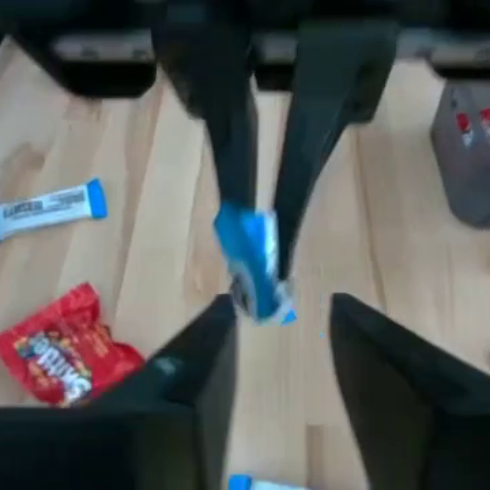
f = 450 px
Q1. In the wrist camera image, what side-to-side and up-down translation aligns the tool tip with the crinkly red packet at column 59, row 353 (cm)? Reply in plain English.
A1. 13.3 cm left and 10.8 cm down to line up with the crinkly red packet at column 59, row 353.

Q2. How deep is the crinkly red packet at column 59, row 353 relative to the fingertips, in the gripper's pointing direction (cm)? Tell me briefly.
A2. 14.0 cm in the pointing direction.

